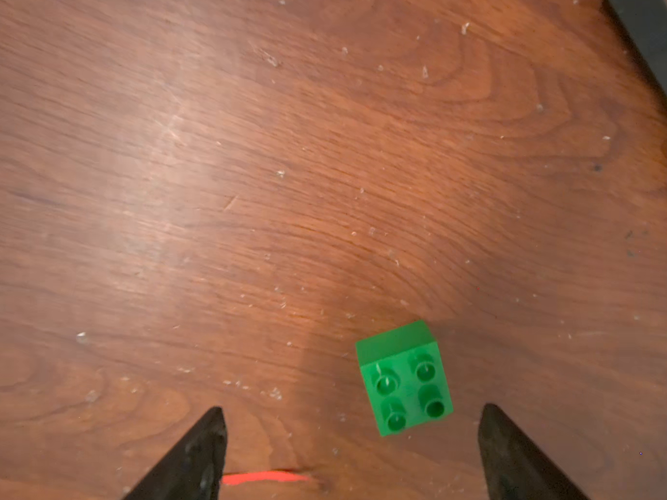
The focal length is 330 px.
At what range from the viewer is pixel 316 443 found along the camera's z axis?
0.518 feet

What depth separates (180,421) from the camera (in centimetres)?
15.3

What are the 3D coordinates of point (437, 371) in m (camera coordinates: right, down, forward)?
(0.040, 0.043, 0.123)

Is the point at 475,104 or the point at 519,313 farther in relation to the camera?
the point at 519,313

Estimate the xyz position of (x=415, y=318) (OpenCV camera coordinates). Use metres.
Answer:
(0.036, 0.028, 0.142)

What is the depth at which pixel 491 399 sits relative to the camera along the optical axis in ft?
0.504

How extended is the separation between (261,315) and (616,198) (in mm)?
157

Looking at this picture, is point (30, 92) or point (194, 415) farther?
point (194, 415)

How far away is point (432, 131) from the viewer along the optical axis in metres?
0.122

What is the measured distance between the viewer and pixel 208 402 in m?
0.151

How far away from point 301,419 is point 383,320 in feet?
0.192

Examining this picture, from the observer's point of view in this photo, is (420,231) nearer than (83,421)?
Yes

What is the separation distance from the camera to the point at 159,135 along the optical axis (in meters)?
0.122

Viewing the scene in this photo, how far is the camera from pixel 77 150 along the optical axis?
0.405 ft

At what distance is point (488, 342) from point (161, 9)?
0.578 feet

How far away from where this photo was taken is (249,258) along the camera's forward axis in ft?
0.440

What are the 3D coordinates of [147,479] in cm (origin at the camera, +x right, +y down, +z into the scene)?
(-3.9, 4.6, 7.4)

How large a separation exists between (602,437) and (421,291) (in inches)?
5.00

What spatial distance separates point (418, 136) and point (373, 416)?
0.119 meters

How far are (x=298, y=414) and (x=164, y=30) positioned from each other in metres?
0.152

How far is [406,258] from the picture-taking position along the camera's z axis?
13.5 cm
